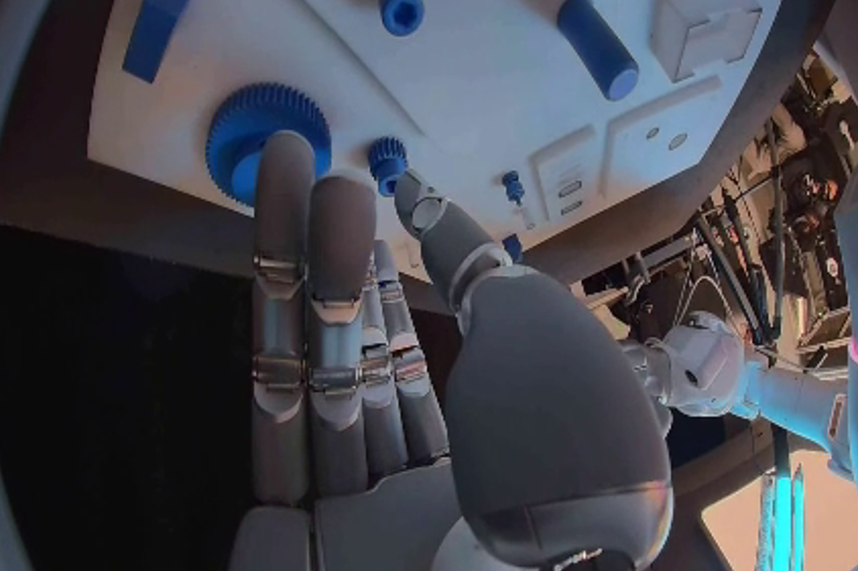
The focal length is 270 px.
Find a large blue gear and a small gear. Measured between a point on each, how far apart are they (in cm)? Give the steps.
Large blue gear: at (257, 133), depth ≈ 8.6 cm
Small gear: at (389, 159), depth ≈ 13.5 cm
Gap in the image plane ≈ 4.6 cm
Depth gap = 13.5 - 8.6 = 4.9 cm
Straight-line distance = sqrt(gap in the image plane^2 + depth gap^2) = sqrt(4.6^2 + 4.9^2) = 6.7 cm
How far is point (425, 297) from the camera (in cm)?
39.3
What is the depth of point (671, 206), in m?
0.382
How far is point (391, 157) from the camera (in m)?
0.135
